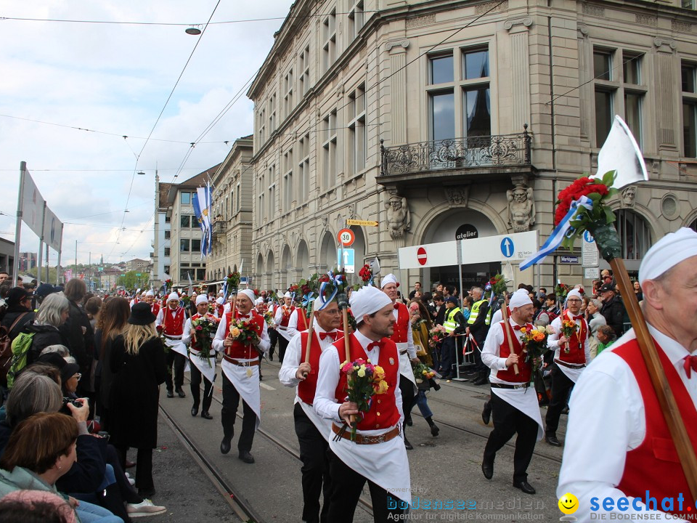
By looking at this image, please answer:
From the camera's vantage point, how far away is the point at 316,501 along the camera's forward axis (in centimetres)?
476

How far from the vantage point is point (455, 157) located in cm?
2007

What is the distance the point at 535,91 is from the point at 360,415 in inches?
719

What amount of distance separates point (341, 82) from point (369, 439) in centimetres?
2432

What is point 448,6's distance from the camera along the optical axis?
67.1ft

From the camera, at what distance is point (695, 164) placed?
21.3m

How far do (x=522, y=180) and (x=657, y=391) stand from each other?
1800 cm

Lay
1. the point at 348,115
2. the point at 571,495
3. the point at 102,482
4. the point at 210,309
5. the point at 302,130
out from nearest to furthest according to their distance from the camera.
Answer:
the point at 571,495
the point at 102,482
the point at 210,309
the point at 348,115
the point at 302,130

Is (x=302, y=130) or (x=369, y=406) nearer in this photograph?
(x=369, y=406)

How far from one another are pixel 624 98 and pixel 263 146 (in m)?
26.0

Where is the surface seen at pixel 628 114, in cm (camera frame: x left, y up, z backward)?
(-1043, 549, -2120)

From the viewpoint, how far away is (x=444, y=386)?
12.5m

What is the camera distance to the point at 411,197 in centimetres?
2105

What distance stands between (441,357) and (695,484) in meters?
12.8

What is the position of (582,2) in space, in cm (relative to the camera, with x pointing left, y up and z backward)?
(-822, 910, -1993)

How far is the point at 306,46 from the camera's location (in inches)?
1251

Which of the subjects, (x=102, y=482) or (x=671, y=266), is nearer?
(x=671, y=266)

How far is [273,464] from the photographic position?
6691 millimetres

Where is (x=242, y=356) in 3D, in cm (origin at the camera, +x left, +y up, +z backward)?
(142, -126, -744)

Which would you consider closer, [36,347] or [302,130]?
[36,347]

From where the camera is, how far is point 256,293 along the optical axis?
25.5 meters

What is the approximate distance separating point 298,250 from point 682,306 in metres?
31.0

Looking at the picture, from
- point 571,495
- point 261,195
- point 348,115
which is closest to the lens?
point 571,495
